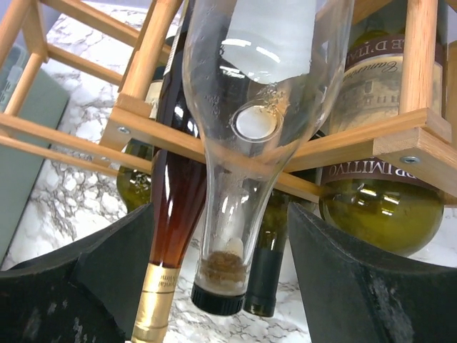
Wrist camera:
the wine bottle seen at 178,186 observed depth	0.226 m.
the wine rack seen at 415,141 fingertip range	0.094 m.
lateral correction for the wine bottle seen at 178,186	Left 0.036 m.
